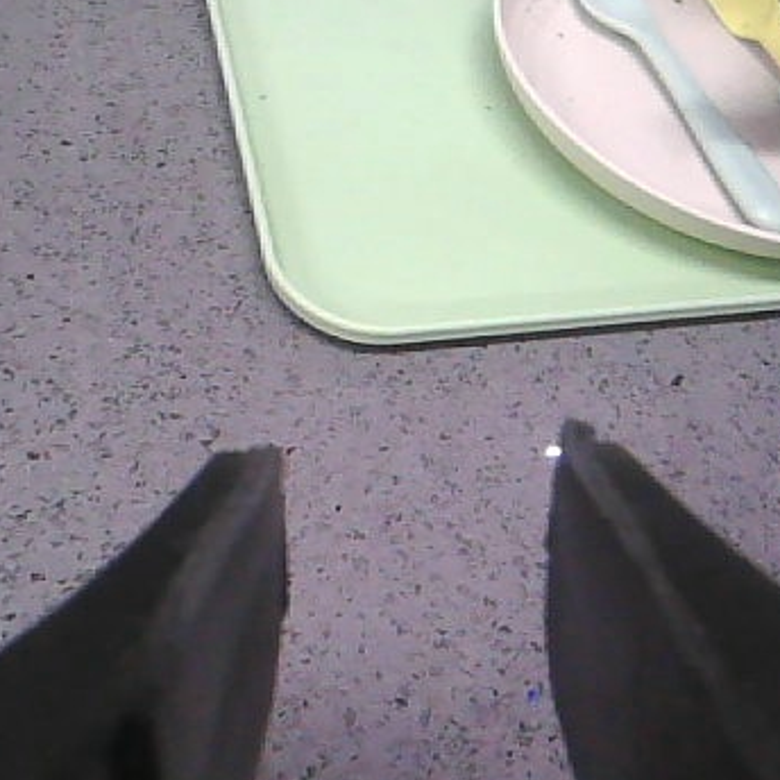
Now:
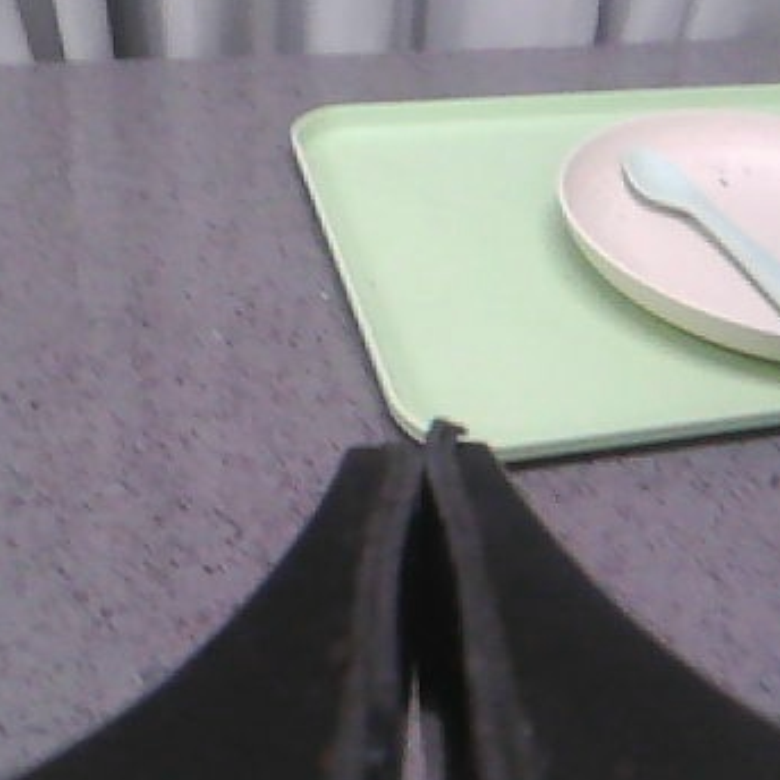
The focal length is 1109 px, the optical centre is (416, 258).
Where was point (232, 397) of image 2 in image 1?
[80, 232]
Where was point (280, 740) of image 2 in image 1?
on the gripper
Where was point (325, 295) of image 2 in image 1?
[204, 103]
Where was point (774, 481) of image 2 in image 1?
[676, 381]
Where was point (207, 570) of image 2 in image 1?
[31, 456]
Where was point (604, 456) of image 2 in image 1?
[500, 340]
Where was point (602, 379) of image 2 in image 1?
[509, 243]
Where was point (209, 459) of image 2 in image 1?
[45, 312]
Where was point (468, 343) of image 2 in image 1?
[364, 183]
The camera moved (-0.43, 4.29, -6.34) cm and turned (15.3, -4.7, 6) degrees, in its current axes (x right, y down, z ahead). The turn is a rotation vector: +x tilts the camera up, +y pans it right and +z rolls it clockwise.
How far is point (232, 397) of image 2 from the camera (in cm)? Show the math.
Same point in image 1: (80, 232)
Lens distortion: small
Without the rotation = (80, 232) rotated by (-15.3, 4.7, -6) degrees = (183, 562)
Parallax in y = 562 − 397 = 165 px
Pixels from centre = 562 − 258 = 304 px
Depth = (focal length × move down − pixels from centre × move ahead) / parallax = (1109 × 4.29 − 304 × (-6.34)) / 165 = (4757.61 − (-1927.36)) / 165 = 6684.97 / 165 = 40.5 cm
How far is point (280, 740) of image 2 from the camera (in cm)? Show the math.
Same point in image 1: it moves with the camera, so can't triangulate
Estimated depth ≈ 6.5 cm
